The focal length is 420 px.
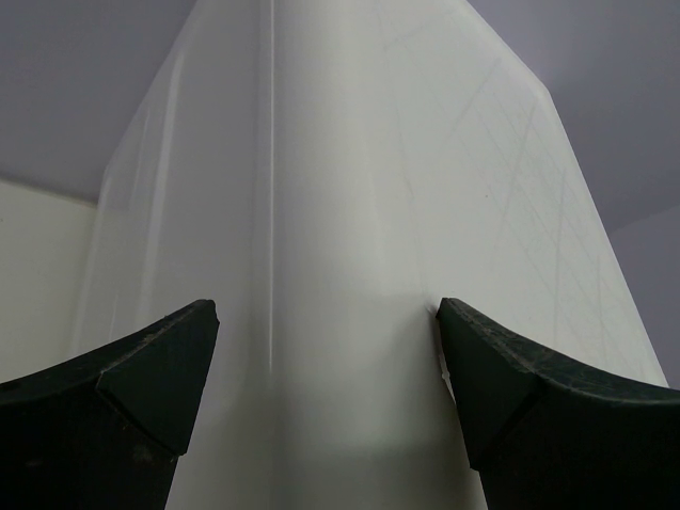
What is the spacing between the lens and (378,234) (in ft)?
0.46

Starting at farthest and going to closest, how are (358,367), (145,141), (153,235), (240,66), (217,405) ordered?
(145,141) → (153,235) → (240,66) → (217,405) → (358,367)

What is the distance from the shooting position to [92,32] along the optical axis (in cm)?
32.9

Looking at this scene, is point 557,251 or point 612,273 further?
point 612,273

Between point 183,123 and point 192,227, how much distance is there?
90mm

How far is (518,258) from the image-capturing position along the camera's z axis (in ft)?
0.71

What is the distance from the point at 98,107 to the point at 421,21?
1.025 ft

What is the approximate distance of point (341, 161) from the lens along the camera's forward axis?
147 mm

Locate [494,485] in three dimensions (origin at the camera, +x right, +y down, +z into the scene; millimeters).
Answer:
(36, 54, 96)

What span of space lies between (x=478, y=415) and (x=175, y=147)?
0.24 metres

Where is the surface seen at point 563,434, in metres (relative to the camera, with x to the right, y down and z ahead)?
(0.035, 0.029, 0.065)

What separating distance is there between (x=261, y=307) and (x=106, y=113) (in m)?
0.36

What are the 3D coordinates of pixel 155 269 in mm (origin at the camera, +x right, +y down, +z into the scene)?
(-107, 8, 242)

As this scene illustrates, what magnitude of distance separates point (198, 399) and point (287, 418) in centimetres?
3.6

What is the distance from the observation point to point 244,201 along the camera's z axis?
0.17 meters

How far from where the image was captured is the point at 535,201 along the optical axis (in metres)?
0.28

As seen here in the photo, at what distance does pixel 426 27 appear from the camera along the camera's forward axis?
250 millimetres

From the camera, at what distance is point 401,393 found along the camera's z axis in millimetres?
118

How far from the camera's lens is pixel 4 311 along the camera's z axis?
1.471 ft

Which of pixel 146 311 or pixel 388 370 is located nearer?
pixel 388 370

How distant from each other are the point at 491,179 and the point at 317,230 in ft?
0.46

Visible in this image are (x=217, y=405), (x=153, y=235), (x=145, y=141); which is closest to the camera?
(x=217, y=405)

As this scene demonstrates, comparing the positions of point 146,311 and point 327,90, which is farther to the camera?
point 146,311
